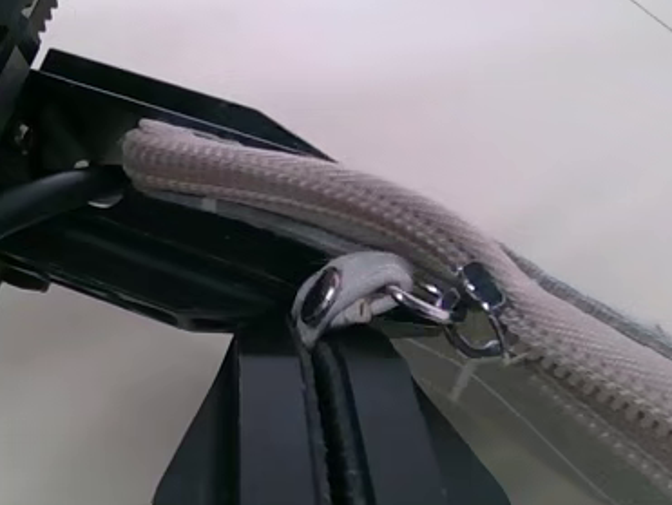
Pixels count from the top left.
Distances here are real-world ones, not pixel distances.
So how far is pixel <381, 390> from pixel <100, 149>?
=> The distance is about 6.2 cm.
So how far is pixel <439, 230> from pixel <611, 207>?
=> The distance is about 17.0 cm.
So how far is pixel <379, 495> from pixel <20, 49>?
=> The distance is about 7.9 cm.
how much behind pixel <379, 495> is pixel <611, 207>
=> It's 17.6 cm deeper.
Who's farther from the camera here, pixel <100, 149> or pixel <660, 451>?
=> It's pixel <100, 149>.
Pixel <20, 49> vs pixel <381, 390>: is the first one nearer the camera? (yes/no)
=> no
